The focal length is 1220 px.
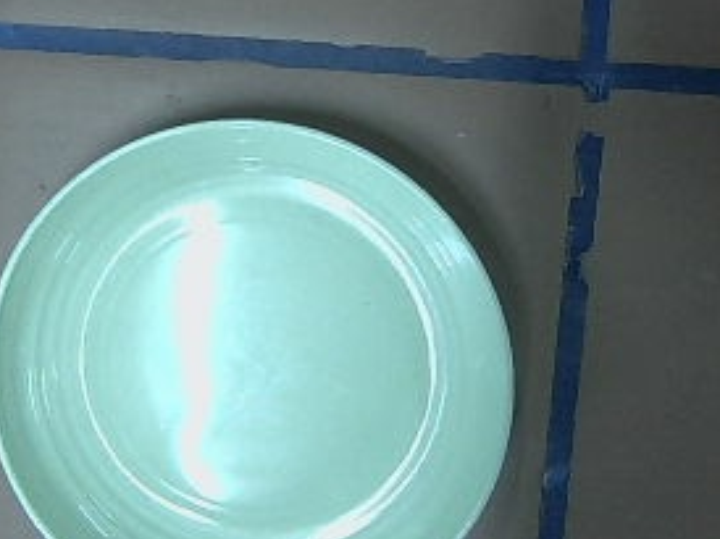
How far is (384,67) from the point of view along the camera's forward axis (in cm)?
46.1

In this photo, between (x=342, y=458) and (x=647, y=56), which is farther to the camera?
(x=342, y=458)

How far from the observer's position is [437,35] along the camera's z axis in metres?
0.457

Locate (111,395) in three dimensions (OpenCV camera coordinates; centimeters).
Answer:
(-10.0, 5.1, 48.9)

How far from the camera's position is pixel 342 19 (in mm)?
458

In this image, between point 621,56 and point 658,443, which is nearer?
point 621,56

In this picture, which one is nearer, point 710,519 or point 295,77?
point 295,77

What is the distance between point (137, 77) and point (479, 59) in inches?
5.20

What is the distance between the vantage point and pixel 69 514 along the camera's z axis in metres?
0.490

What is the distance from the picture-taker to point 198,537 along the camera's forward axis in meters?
0.498

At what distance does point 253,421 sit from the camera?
0.490 m

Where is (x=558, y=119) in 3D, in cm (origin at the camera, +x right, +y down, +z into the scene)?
(7.5, -5.7, 46.2)

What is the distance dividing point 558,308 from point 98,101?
197mm

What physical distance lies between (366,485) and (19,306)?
15.4 cm

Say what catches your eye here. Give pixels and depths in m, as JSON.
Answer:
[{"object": "green plate", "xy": [248, 377], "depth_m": 0.486}]

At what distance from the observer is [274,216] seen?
47.1 cm

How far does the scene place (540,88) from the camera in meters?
0.460

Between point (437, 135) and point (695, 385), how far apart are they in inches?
5.48
